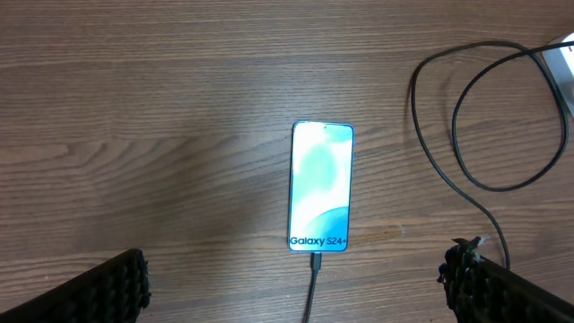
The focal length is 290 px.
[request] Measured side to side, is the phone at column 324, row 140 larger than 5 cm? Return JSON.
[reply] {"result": true}
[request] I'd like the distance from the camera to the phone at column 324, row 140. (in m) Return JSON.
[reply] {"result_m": 0.353}
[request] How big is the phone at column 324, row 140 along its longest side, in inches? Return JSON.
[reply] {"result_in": 6.2}
